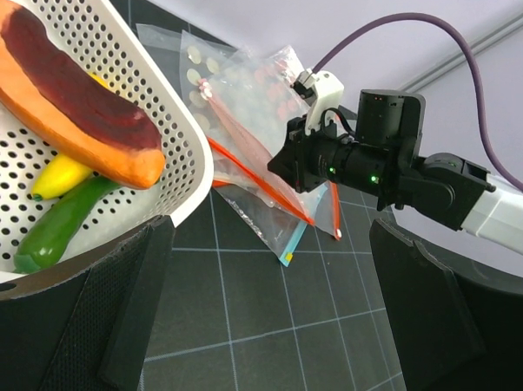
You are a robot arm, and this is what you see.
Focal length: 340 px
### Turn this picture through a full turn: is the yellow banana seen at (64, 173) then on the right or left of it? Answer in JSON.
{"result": "left"}

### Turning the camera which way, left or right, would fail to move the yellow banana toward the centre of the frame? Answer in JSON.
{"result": "right"}

